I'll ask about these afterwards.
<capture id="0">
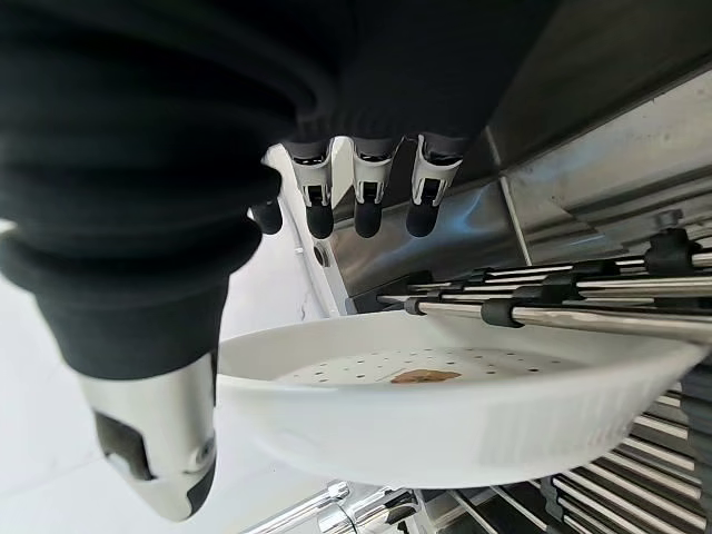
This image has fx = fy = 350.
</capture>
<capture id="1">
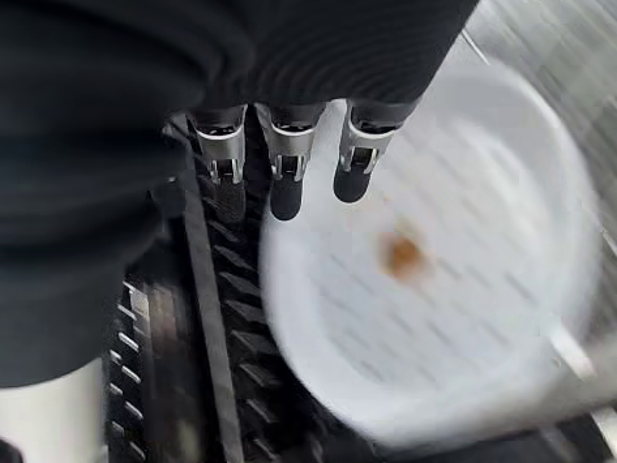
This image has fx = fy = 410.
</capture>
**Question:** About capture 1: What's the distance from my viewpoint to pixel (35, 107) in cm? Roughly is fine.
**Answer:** 4 centimeters

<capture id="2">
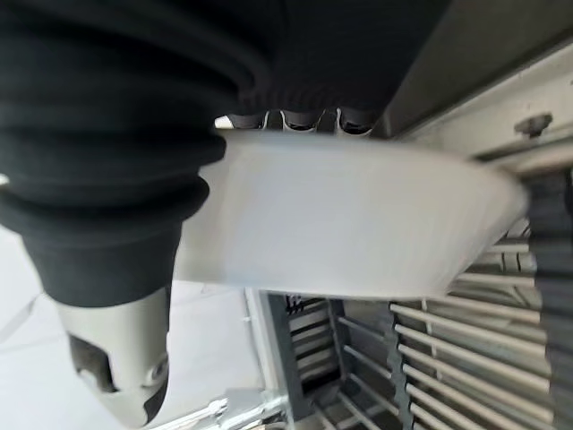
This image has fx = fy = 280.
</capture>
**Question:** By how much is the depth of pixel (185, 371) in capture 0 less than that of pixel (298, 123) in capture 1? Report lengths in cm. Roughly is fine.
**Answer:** 6 centimeters

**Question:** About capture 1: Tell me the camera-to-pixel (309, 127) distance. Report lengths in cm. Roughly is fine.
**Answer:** 13 centimeters

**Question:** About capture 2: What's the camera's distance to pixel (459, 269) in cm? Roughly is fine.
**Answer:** 12 centimeters

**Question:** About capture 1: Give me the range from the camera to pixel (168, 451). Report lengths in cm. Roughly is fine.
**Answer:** 14 centimeters

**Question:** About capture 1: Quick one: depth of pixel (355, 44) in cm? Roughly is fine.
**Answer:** 8 centimeters

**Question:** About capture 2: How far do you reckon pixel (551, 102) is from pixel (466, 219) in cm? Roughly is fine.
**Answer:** 13 centimeters

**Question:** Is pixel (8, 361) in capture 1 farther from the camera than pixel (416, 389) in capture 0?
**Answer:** No

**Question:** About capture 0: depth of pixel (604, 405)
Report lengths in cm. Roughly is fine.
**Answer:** 9 centimeters

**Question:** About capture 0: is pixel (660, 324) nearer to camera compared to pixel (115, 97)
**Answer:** No

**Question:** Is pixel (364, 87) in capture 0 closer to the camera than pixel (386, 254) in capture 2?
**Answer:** Yes

